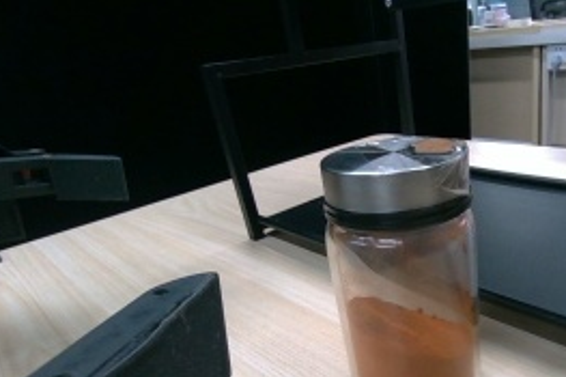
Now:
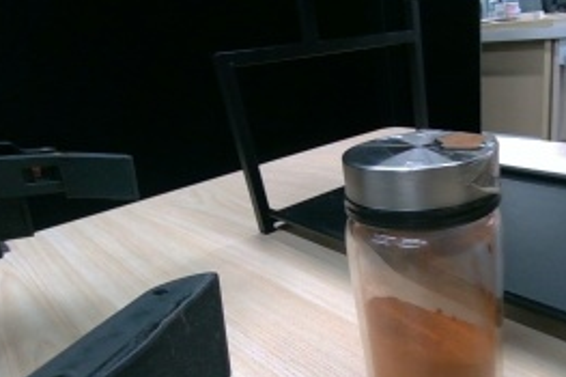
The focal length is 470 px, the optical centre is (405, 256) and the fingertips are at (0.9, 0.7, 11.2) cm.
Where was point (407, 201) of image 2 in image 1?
[381, 203]
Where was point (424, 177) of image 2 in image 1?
[396, 181]
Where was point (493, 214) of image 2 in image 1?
[465, 214]
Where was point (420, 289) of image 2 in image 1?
[399, 289]
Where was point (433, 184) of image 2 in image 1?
[405, 187]
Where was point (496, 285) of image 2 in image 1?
[470, 283]
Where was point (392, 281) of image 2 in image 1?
[372, 281]
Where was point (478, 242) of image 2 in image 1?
[452, 242]
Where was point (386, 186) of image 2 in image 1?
[361, 190]
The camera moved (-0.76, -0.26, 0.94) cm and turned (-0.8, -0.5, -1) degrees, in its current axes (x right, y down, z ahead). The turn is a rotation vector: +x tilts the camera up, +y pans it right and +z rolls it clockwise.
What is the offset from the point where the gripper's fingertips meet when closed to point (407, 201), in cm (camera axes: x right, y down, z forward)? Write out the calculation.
Match in image 1: (381, 203)
Lens distortion: small
With the camera's turn undone = (381, 203) rotated by (0.8, 0.5, 1) degrees = (386, 196)
Shift in x = 386 − 407 = -21 px
Pixels from centre = 386 − 405 = -19 px
Depth = (focal length × move right − pixels from centre × move ahead) ÷ shift = (470 × (-0.76) − (-19) × 0.94) ÷ (-21) = (-357.2 − (-17.86)) ÷ (-21) = -339.34 ÷ (-21) = 16.2 cm
Right of the camera = (x − centre x) × depth ÷ focal length = (407 − 405) × 16.2 ÷ 470 = 0.1 cm
Down from the camera = (y − centre y) × depth ÷ focal length = (201 − 256) × 16.2 ÷ 470 = -1.9 cm
Offset = (right, down, depth) − fingertips = (0.1, -1.9, 16.2) − (0.9, 0.7, 11.2) = (-0.8, -2.6, 5.0) cm
Would closing now pinch that exact spot? no
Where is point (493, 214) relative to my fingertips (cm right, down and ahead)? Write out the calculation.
Match in image 1: (465, 214)
Lens distortion: small
With the camera's turn undone = (465, 214) rotated by (0.8, 0.5, 1) degrees = (470, 208)
Shift in x = 470 − 493 = -23 px
Pixels from centre = 470 − 405 = 65 px
Depth = (focal length × move right − pixels from centre × move ahead) ÷ shift = (470 × (-0.76) − 65 × 0.94) ÷ (-23) = (-357.2 − 61.1) ÷ (-23) = -418.3 ÷ (-23) = 18.2 cm
Right of the camera = (x − centre x) × depth ÷ focal length = (493 − 405) × 18.2 ÷ 470 = 3.4 cm
Down from the camera = (y − centre y) × depth ÷ focal length = (214 − 256) × 18.2 ÷ 470 = -1.6 cm
Offset = (right, down, depth) − fingertips = (3.4, -1.6, 18.2) − (0.9, 0.7, 11.2) = (2.5, -2.3, 7.0) cm
Would closing now pinch that exact spot? no
